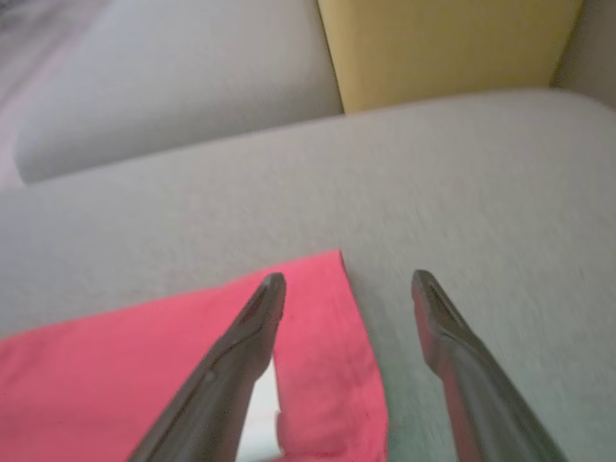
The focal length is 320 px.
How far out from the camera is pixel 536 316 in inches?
6.95

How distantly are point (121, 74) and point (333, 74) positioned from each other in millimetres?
348

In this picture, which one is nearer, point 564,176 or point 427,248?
point 427,248

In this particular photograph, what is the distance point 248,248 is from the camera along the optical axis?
0.818 ft

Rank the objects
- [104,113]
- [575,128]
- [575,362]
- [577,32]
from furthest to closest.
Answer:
1. [104,113]
2. [577,32]
3. [575,128]
4. [575,362]

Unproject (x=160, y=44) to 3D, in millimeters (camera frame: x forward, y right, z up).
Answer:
(596, -253, 322)

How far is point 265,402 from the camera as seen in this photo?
0.487ft

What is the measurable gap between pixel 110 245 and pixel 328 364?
228 millimetres

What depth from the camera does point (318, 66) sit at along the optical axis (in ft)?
1.740

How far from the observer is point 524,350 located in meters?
0.167

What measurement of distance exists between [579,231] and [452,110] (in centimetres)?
19.2

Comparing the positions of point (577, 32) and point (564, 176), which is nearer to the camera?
point (564, 176)

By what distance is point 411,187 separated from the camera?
26.0cm

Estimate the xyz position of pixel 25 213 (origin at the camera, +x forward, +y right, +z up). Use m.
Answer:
(0.355, -0.293, 0.018)

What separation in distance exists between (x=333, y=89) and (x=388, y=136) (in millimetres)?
258

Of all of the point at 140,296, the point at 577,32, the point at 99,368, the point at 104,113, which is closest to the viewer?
the point at 99,368

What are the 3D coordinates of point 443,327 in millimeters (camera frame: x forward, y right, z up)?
(74, 34, -24)

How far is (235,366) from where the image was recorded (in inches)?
2.85

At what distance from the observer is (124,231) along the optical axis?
0.959 feet

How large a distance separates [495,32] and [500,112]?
0.422 feet

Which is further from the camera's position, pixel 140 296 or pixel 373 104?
pixel 373 104

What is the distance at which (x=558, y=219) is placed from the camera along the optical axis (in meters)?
0.216

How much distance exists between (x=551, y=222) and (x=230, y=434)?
0.253 metres
